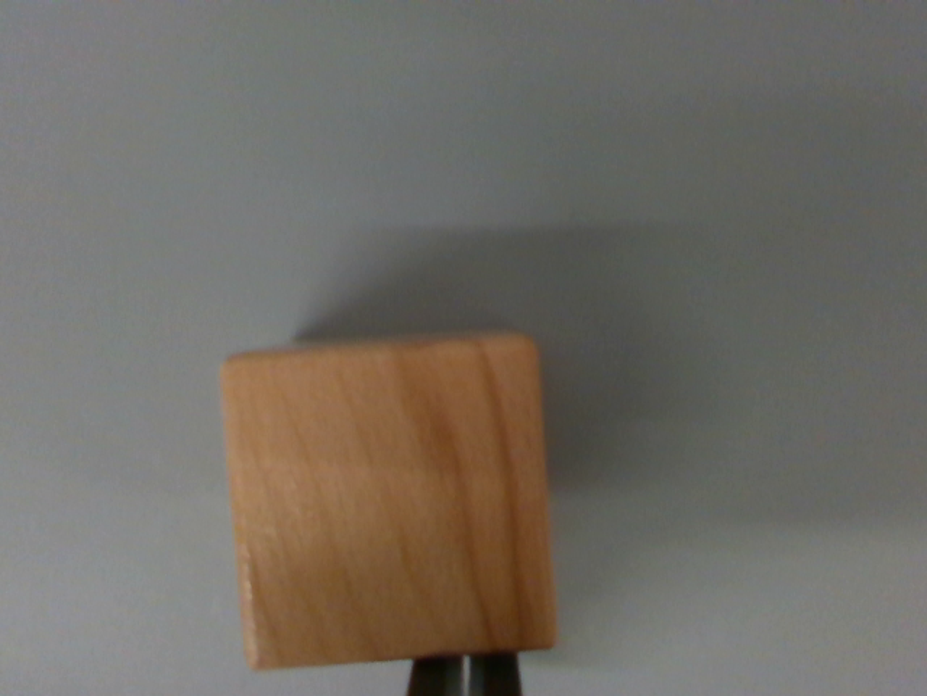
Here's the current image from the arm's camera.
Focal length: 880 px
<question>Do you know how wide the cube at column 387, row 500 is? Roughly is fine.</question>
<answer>4 cm</answer>
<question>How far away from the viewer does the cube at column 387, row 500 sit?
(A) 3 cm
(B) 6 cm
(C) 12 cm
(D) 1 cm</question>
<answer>C</answer>
